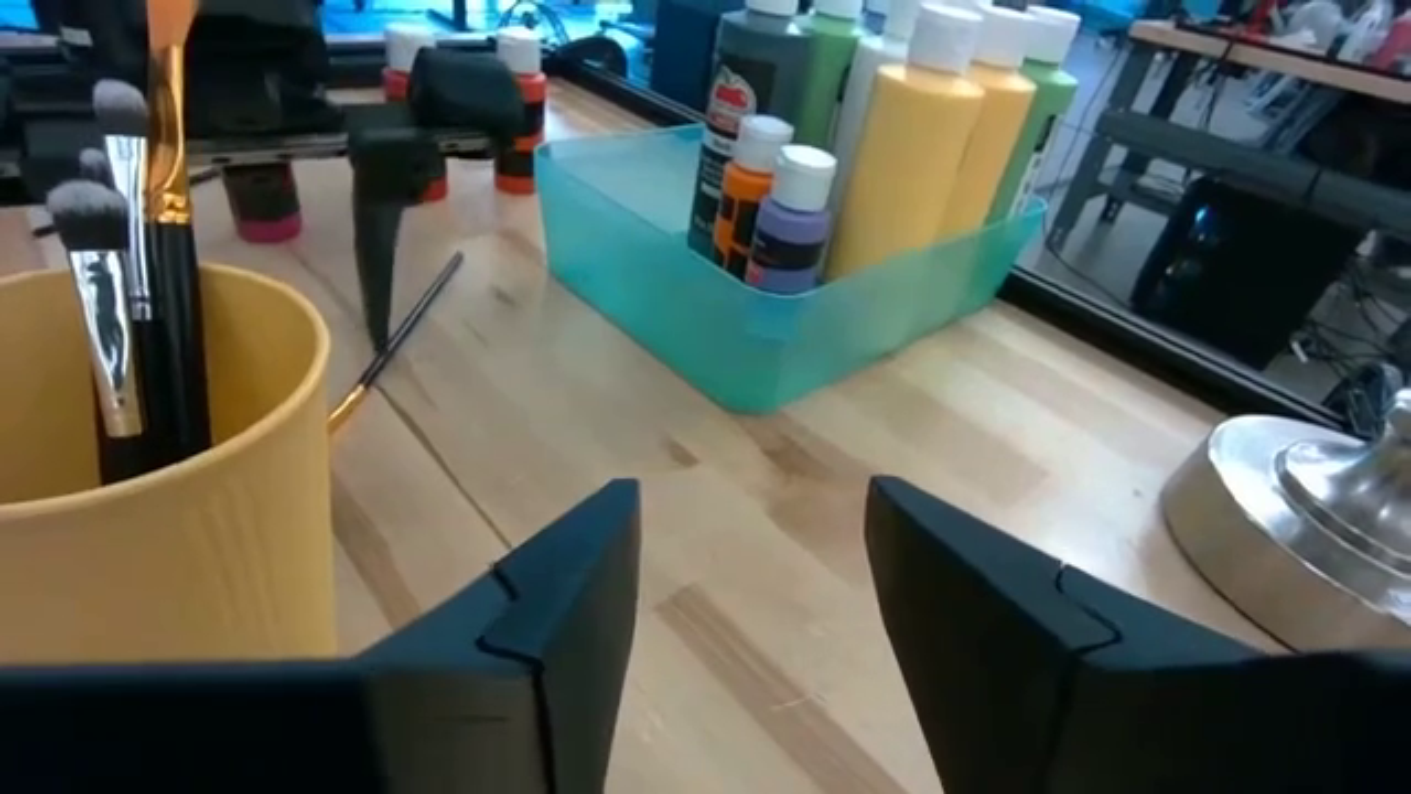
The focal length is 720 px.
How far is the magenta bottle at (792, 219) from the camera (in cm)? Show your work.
Physical size ≈ 3.4 cm
Edge pixels: (758, 212), (829, 228)
Size in pixels = √((829 − 758)² + (228 − 212)²) = 73 px
Depth = focal length × physical size / size in pixels = 720 × 3.4 / 73 = 33.5 cm
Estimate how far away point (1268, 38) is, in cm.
238.9
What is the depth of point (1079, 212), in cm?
287.9
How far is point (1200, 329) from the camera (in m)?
2.405
